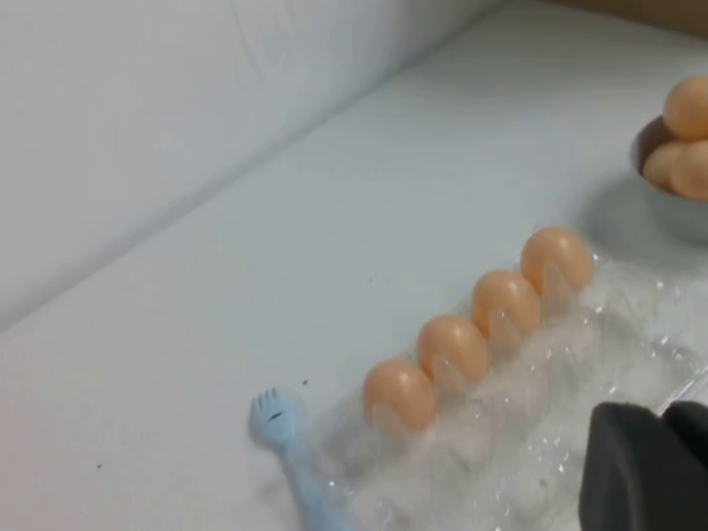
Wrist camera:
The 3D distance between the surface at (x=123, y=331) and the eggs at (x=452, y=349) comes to 32.9 centimeters.
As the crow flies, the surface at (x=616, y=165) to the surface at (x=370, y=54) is 31.6 centimeters.
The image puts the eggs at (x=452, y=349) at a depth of 49.3 centimeters.
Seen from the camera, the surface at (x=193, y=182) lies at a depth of 78.9 centimeters.
